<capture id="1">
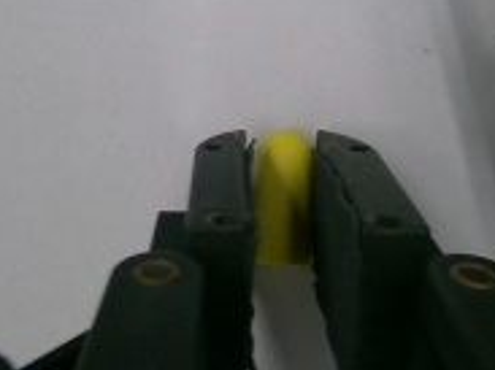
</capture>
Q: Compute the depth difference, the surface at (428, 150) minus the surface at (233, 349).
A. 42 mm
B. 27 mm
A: A
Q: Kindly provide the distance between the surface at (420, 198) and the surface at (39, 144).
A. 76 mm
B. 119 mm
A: A
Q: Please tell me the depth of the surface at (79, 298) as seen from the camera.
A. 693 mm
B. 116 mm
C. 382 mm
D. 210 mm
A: B
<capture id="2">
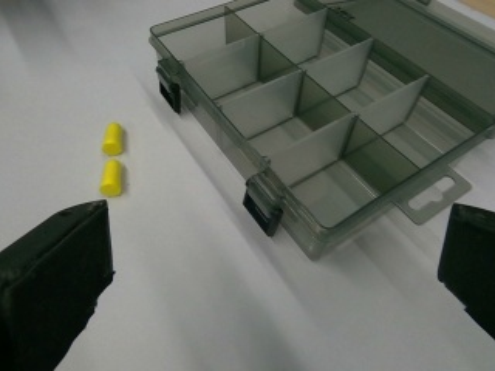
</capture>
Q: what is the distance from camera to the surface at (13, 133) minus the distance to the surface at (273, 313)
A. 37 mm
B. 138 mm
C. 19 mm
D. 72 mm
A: D
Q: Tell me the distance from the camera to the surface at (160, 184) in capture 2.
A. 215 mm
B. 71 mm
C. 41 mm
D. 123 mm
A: A
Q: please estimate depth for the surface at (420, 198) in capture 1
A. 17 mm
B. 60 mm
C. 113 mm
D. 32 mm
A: C
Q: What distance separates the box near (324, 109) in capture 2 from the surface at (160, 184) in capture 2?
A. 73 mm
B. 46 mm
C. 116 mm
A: C
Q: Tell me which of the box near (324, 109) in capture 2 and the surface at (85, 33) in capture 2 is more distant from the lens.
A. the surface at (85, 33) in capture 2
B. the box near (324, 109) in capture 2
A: A
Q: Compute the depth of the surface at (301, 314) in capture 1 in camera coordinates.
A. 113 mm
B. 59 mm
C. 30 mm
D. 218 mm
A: A
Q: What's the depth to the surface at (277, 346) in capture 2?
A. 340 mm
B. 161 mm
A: B
